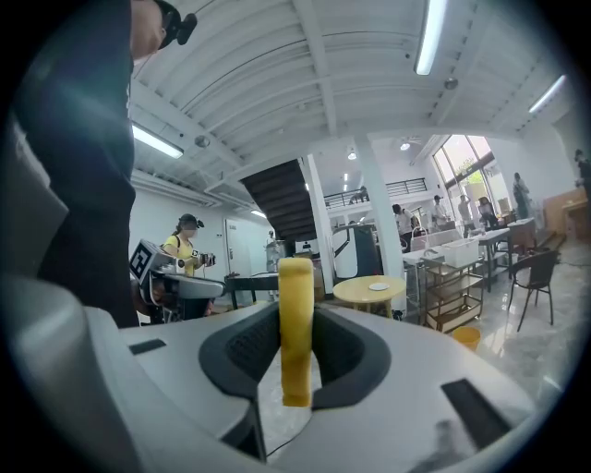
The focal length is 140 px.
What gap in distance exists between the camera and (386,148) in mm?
4604

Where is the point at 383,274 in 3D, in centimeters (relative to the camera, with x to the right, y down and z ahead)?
(137.6, 61.0, 193.6)

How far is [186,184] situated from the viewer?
2.577 meters

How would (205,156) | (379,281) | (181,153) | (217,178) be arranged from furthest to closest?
(217,178) → (205,156) → (181,153) → (379,281)

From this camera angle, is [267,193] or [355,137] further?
[267,193]

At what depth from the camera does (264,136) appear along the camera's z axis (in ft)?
6.115

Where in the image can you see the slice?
(295, 324)

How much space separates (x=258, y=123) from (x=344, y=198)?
6438 mm

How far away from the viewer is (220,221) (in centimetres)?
369.6

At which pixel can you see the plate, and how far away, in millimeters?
(379, 287), 903 millimeters

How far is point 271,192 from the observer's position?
301.3cm

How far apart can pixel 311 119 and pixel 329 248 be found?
1.997 m

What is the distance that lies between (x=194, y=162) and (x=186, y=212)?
1.291m

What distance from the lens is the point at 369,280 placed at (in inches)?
45.60

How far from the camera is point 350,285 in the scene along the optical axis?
3.795 feet

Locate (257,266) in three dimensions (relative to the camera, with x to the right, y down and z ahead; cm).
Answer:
(-139.2, 111.0, 488.9)

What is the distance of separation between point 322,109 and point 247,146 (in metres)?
1.296

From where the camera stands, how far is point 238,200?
3530 mm

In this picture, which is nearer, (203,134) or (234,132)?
(203,134)
